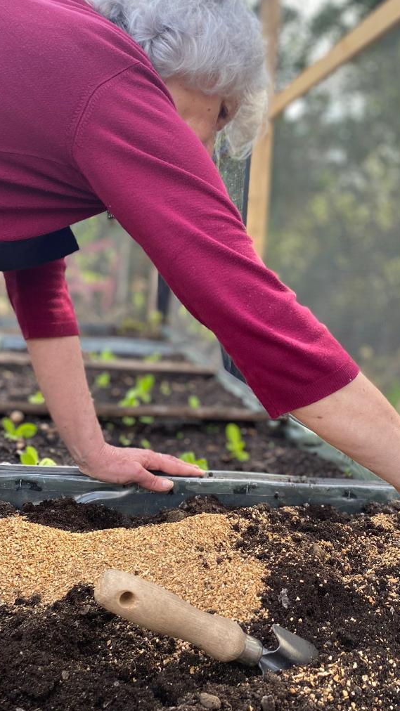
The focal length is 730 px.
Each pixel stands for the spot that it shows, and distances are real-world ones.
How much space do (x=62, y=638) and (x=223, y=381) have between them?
3.39m

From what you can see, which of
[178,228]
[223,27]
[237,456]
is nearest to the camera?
[178,228]

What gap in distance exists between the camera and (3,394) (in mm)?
4000

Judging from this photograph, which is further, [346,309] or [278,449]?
[346,309]

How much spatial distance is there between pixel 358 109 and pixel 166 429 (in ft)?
22.0

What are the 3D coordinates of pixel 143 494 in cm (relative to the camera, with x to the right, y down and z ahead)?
(-15, 36, 191)

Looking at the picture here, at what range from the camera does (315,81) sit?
191 inches

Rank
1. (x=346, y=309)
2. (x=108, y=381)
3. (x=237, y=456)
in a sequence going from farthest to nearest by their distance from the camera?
(x=346, y=309), (x=108, y=381), (x=237, y=456)

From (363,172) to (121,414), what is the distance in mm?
6570

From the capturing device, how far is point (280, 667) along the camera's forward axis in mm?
1351

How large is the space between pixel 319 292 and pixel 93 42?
24.8 ft

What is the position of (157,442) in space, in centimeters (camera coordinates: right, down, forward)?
(-20, 40, 337)

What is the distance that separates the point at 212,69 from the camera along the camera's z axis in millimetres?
1448

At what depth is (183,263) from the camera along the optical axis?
1214mm

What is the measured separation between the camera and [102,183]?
1230 mm

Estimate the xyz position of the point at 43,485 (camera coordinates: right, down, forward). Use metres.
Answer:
(-0.40, 0.33, 1.87)

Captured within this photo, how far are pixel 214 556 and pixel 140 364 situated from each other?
3.37m

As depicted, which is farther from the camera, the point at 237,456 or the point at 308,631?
the point at 237,456

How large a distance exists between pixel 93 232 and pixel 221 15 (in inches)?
422

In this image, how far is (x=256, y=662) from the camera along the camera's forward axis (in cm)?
136

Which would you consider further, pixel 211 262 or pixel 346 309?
pixel 346 309

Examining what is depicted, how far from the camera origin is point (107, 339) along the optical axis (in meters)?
6.62

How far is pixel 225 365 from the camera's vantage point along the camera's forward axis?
207 centimetres
